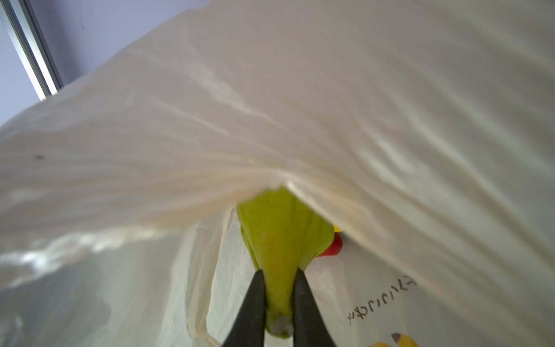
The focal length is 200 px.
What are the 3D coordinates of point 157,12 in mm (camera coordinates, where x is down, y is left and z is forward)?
(-265, 211, 344)

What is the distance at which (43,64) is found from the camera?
0.324 meters

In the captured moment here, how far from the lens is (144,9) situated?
0.337m

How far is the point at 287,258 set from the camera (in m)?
0.088

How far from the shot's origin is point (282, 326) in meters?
0.076

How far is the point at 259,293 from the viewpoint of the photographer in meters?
0.077

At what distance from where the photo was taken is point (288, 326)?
0.075 meters

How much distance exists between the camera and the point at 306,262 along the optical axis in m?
0.096

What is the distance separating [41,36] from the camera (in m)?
0.319

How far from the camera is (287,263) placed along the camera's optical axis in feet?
0.285

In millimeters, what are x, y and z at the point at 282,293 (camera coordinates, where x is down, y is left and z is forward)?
(44, -2, 79)
